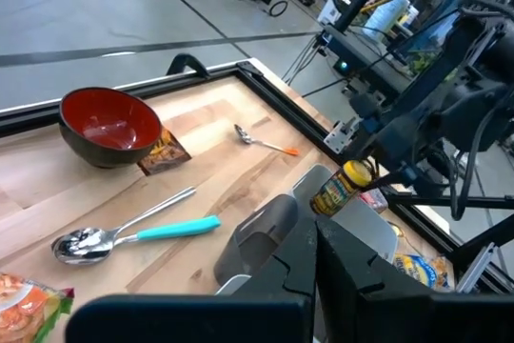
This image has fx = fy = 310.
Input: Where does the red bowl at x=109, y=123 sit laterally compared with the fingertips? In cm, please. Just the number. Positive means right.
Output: -24.7
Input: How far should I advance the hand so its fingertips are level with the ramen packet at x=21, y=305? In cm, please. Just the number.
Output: 8.2
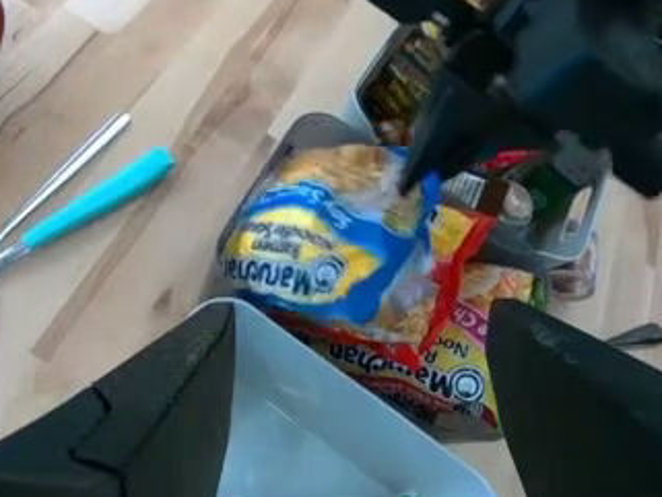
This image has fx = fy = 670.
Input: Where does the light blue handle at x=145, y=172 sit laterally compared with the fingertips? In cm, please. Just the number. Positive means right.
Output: -11.5
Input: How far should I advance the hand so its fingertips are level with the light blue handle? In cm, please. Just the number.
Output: 31.9
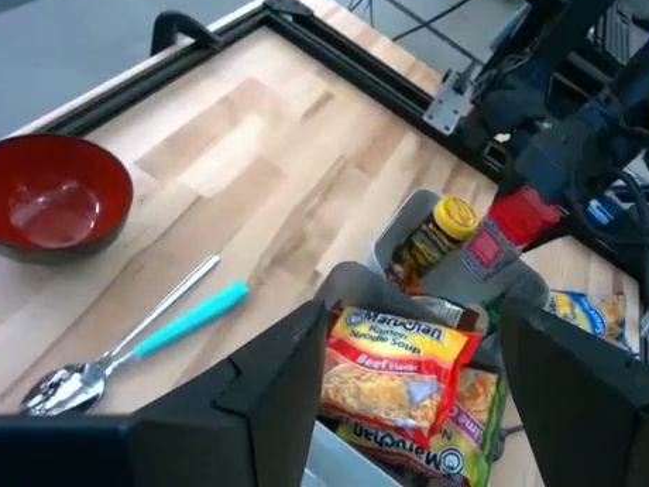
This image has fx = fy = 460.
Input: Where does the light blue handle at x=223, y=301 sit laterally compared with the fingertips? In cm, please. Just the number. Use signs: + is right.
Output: -14.9
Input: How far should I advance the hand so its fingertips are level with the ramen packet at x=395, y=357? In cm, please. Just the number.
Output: 23.6
